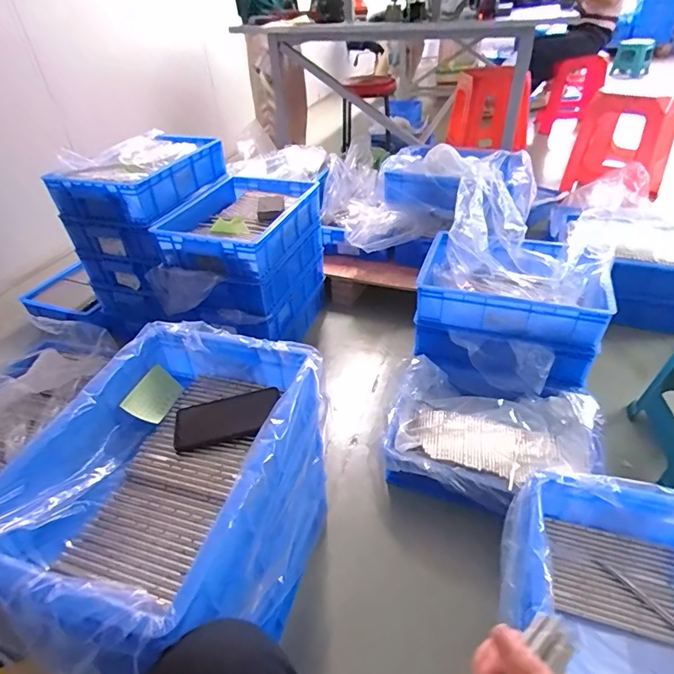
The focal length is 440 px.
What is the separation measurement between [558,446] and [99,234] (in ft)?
4.122

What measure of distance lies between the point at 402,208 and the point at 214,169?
601 mm

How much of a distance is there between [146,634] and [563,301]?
3.093ft

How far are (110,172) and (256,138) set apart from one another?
0.622m

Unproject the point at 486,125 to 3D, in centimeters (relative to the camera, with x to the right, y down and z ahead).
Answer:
(87.0, -122.6, 255.8)

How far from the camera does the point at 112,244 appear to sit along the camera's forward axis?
1.266m

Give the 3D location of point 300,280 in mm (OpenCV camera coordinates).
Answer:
(-108, -167, 1302)

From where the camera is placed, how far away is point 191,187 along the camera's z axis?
4.116ft

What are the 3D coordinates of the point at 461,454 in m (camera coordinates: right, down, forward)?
(0.248, 0.236, 0.880)

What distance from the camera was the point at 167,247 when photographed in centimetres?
113.2

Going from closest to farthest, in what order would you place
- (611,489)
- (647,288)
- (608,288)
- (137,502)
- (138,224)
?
(137,502)
(611,489)
(608,288)
(138,224)
(647,288)

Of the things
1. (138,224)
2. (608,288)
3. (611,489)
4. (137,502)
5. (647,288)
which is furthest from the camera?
(647,288)

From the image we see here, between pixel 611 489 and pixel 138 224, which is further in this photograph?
pixel 138 224

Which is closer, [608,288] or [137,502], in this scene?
[137,502]

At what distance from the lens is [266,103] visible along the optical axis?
2299 mm

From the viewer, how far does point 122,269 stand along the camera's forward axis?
3.978 feet

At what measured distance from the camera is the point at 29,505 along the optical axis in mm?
544

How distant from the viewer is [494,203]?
3.448 feet

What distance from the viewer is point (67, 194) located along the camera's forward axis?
1127mm

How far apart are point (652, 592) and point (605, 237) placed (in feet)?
3.252

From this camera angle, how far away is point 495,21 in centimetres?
157.3

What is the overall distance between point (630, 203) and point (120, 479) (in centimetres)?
177.8
